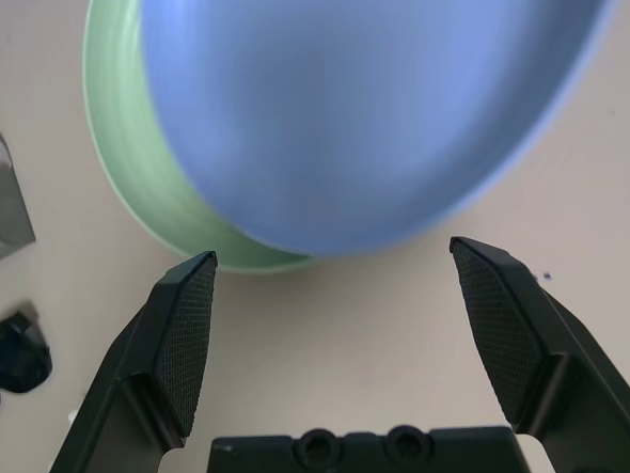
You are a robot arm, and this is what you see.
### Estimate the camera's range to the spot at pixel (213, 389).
About 241 millimeters.

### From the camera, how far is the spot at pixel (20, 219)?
About 278 millimeters.

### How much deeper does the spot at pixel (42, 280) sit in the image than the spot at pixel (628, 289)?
About 107 millimeters.

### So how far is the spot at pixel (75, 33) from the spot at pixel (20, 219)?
About 128 millimeters.

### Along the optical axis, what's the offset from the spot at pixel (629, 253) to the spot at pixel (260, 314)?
About 57 millimeters.

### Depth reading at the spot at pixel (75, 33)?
About 248 millimeters.

